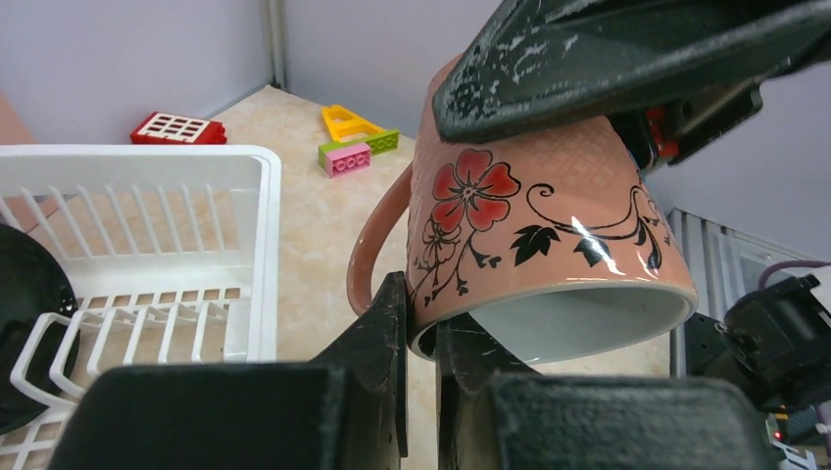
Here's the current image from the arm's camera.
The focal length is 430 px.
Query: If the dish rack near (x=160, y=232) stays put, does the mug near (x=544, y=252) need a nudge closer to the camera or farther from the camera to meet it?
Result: farther
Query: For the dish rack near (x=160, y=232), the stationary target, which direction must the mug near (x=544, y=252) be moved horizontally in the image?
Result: left
